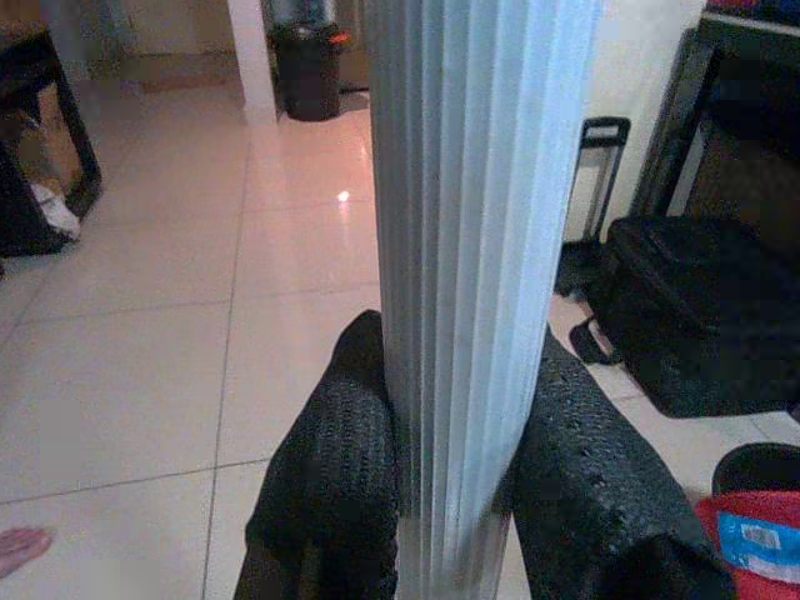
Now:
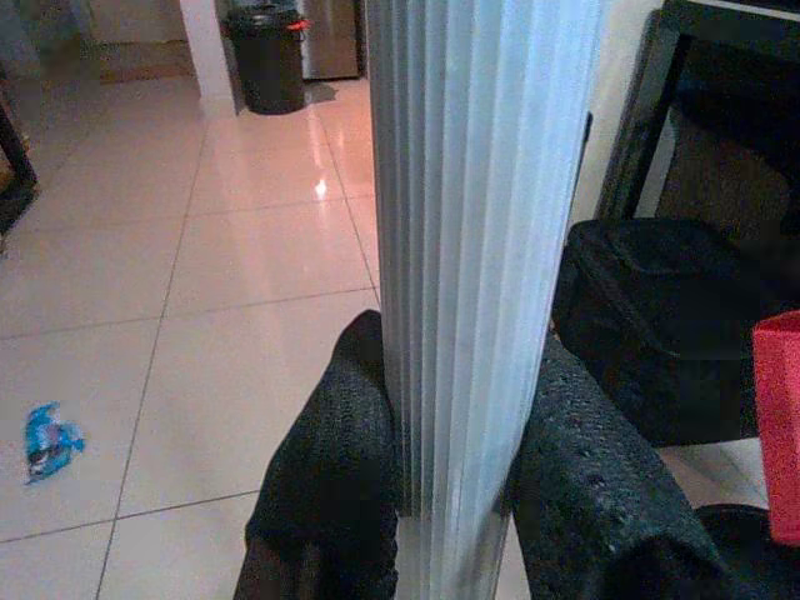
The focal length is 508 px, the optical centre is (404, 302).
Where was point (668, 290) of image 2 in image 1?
[703, 277]
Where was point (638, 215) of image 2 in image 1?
[670, 213]
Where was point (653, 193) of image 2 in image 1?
[681, 195]
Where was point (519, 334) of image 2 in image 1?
on the gripper
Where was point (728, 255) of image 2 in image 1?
[755, 249]
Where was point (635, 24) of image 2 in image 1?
[670, 41]
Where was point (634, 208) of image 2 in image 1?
[666, 206]
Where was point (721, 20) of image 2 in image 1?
[753, 38]
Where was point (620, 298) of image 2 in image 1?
[660, 283]
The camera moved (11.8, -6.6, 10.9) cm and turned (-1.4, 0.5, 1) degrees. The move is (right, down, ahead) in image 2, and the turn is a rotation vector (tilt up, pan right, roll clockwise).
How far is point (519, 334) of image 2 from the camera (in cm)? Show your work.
Match in image 1: it moves with the camera, so can't triangulate
Depth ≈ 6.3 cm
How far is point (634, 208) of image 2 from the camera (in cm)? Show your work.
Match in image 1: (666, 206)
Lens distortion: small
Corrected for the turn = (666, 206) rotated by (1.4, -0.5, -1) degrees = (660, 189)
Parallax in x = 660 - 634 = 26 px
Pixels from centre = 660 - 404 = 256 px
Depth = (focal length × move right - pixels from centre × move ahead) / parallax = (508 × 11.8 - 256 × 10.9) / 26 = (5994.4 - 2790.4) / 26 = 3204 / 26 = 123.2 cm
